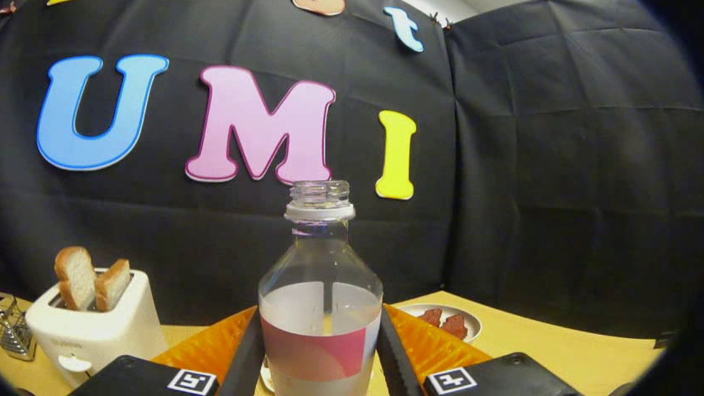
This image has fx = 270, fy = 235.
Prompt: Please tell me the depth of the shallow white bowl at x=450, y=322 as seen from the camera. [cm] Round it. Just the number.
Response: 47

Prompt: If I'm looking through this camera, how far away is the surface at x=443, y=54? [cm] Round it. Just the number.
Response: 108

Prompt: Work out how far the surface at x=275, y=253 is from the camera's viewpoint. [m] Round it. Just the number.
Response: 0.57

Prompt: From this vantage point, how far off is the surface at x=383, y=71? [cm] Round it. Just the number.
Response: 80

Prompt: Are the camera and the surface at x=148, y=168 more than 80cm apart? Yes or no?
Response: no

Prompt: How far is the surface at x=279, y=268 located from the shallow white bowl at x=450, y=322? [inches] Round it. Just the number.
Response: 19

